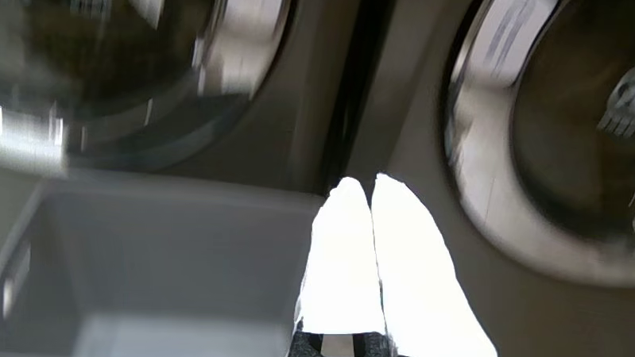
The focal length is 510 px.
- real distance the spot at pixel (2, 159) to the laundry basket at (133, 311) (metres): 0.309
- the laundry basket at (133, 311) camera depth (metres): 0.821
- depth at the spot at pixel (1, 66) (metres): 0.589
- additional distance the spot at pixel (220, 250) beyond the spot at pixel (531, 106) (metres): 0.198
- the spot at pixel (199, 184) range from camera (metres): 0.678
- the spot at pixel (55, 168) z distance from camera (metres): 0.655
